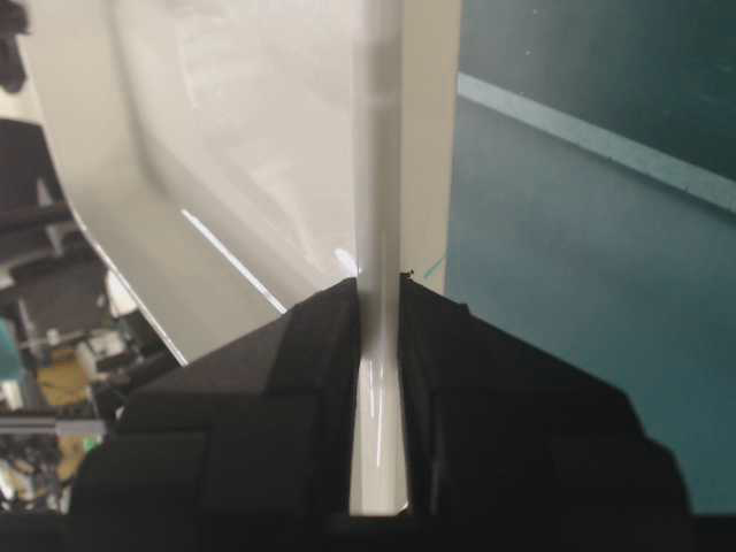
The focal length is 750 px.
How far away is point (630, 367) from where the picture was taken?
0.360m

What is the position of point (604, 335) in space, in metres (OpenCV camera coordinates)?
(0.119, 0.024, 0.368)

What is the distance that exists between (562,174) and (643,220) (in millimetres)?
49

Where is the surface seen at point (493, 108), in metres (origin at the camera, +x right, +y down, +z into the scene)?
(0.068, -0.093, 0.390)

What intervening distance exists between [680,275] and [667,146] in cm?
5.6

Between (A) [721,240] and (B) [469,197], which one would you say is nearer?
(A) [721,240]

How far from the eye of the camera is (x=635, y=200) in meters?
0.336

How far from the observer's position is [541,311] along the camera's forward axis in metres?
0.399

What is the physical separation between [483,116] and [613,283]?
113 millimetres

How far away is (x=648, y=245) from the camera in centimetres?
33.6

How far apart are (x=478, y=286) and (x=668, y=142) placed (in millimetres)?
148

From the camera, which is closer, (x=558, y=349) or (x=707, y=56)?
(x=707, y=56)

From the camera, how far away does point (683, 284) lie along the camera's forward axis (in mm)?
326

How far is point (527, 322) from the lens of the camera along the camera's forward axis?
41.0 centimetres

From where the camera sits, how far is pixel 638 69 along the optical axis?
0.316 metres

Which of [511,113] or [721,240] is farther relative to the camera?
[511,113]

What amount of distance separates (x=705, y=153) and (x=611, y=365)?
0.116m

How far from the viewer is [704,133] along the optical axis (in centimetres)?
30.0

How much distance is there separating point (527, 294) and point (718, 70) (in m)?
0.153

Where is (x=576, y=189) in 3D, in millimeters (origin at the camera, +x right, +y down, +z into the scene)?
(103, -47, 361)

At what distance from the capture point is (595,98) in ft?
1.110
